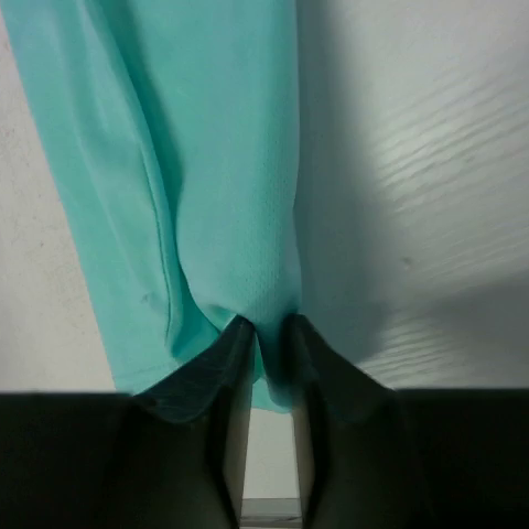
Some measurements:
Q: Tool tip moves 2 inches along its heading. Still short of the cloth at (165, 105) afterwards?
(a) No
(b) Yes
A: (b) Yes
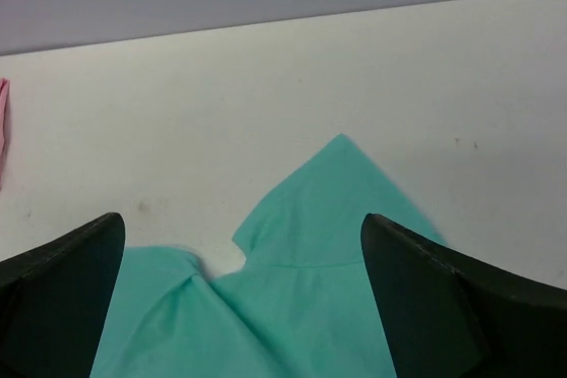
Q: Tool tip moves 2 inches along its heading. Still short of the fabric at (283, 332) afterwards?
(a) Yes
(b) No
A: (b) No
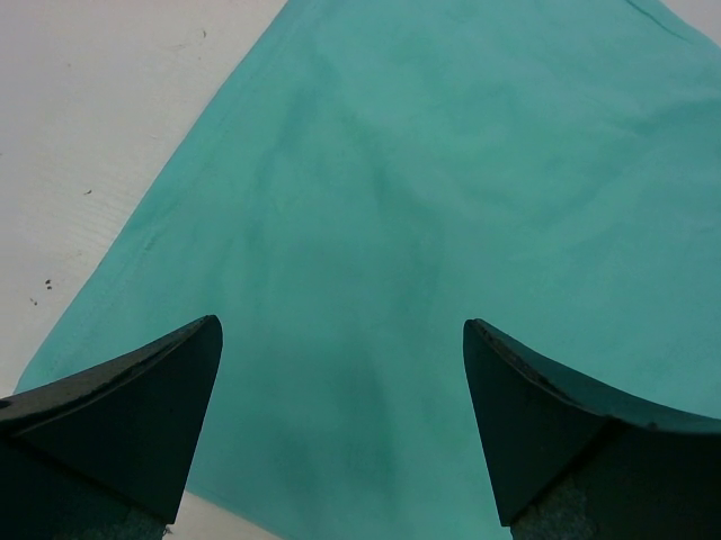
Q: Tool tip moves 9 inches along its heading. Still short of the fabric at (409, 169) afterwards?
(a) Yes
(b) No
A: (b) No
